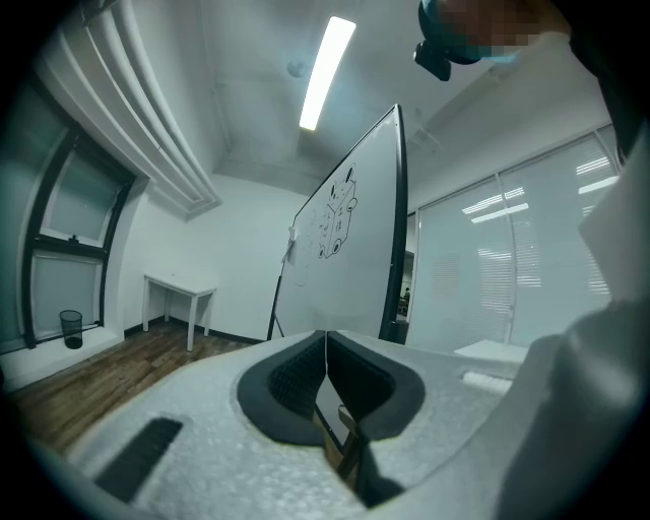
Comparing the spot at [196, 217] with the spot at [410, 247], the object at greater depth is the spot at [410, 247].
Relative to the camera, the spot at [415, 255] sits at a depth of 1.86 metres.
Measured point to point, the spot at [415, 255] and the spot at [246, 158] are 3.24 metres apart.
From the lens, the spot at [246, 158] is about 2.35 metres away.
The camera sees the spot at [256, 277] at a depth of 2.17 metres.
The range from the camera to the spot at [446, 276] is 1.42 metres.
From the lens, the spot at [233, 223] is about 2.13 metres away.
